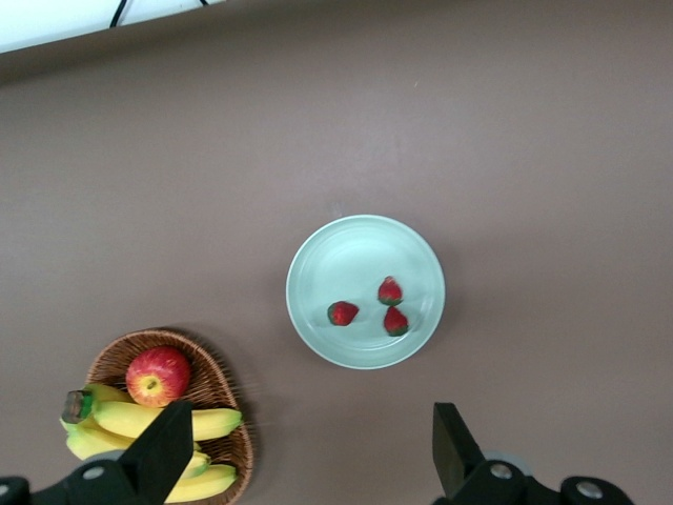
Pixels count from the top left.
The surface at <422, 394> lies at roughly 545 mm from the camera.
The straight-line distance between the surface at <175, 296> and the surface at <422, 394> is 361 mm.
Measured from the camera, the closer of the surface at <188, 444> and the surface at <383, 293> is the surface at <188, 444>.
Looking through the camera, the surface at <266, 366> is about 560 mm away.
